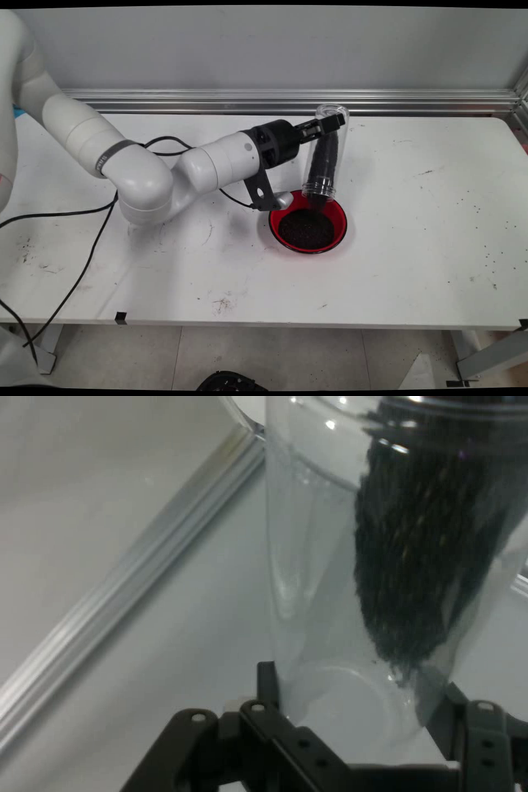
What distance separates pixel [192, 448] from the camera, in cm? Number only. 104.8
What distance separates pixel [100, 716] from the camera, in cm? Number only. 87.4
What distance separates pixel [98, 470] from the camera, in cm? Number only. 112.7
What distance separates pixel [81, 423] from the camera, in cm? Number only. 120.3
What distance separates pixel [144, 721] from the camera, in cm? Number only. 82.6
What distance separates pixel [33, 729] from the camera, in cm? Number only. 93.5
